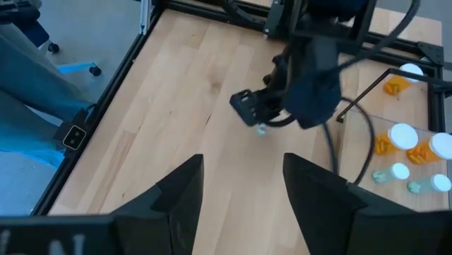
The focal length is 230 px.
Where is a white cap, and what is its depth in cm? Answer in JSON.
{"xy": [402, 134], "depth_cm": 38.4}
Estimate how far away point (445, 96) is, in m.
0.530
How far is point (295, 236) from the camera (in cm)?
42.7
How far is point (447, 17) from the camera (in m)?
1.348
